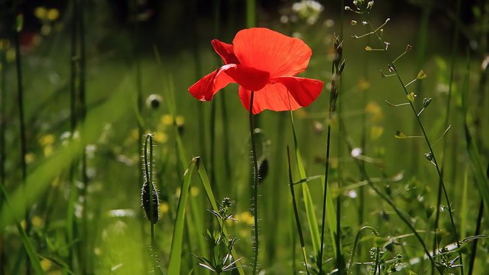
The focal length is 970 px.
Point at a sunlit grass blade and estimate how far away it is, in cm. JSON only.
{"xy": [307, 196], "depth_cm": 54.3}
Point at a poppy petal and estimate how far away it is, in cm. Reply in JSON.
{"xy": [282, 94], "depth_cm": 53.8}
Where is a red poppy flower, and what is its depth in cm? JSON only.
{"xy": [263, 71], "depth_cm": 49.6}
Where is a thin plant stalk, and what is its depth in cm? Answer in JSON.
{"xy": [425, 137], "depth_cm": 46.5}
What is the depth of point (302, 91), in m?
0.501
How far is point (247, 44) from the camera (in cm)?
50.0
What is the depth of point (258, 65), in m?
0.502
